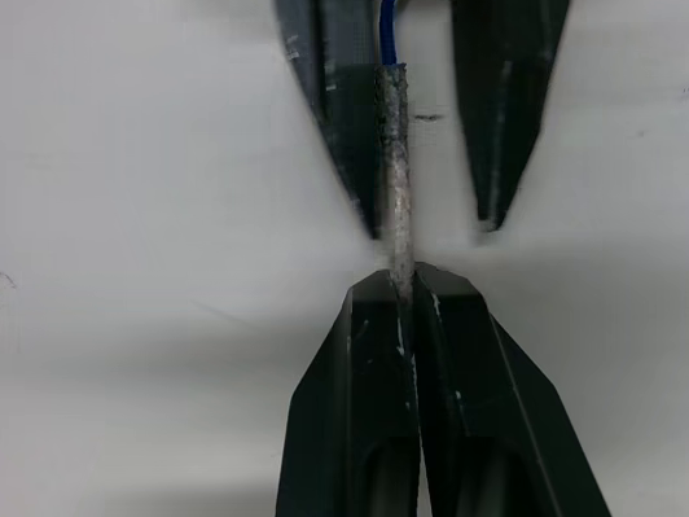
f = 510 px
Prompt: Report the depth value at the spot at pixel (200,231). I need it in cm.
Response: 10.4 centimetres.

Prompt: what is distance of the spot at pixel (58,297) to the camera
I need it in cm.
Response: 10.3 centimetres.

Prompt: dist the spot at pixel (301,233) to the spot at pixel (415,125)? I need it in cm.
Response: 3.2 centimetres.

